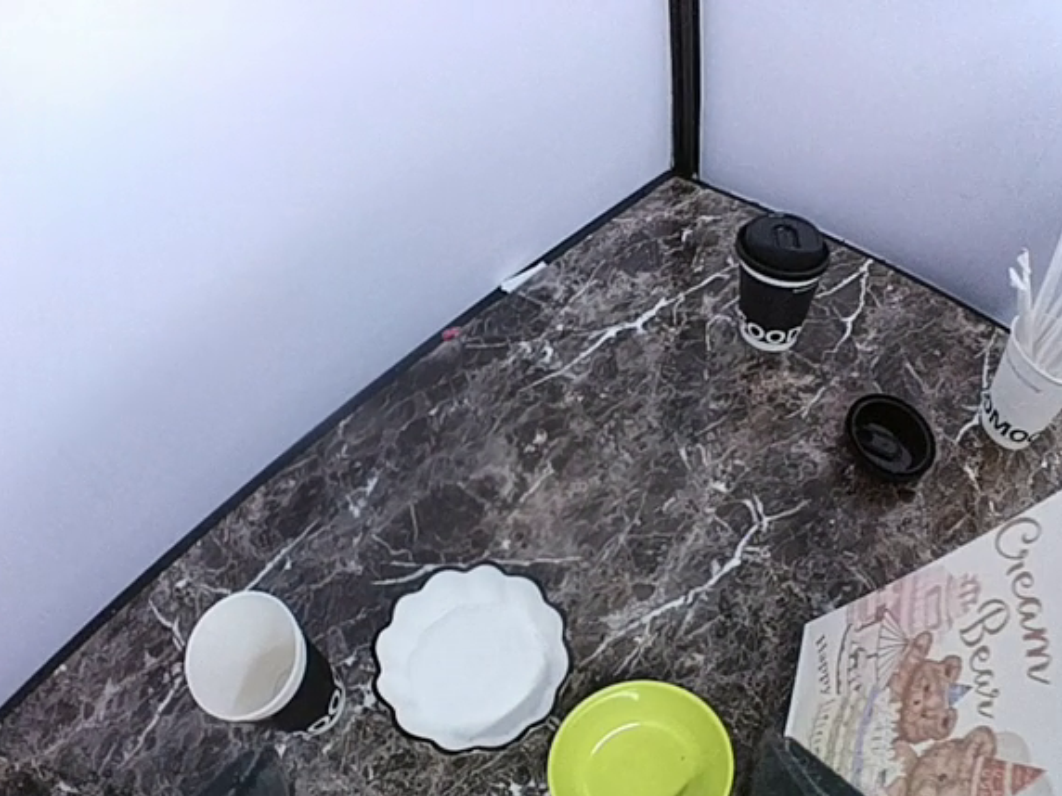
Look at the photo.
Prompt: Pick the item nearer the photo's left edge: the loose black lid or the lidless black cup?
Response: The lidless black cup

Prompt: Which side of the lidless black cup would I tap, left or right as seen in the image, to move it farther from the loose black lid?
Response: Right

